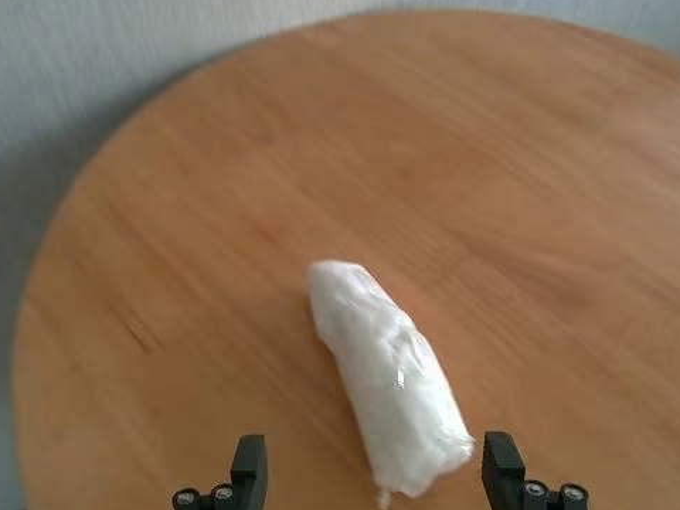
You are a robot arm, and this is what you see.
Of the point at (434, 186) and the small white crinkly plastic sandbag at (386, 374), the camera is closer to the small white crinkly plastic sandbag at (386, 374).
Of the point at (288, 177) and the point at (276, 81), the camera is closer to the point at (288, 177).
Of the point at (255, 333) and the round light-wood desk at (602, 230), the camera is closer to the point at (255, 333).
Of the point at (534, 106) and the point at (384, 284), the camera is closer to the point at (384, 284).
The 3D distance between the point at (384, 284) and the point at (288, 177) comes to 11.1 centimeters.
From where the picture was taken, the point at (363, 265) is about 35.0 centimeters away.
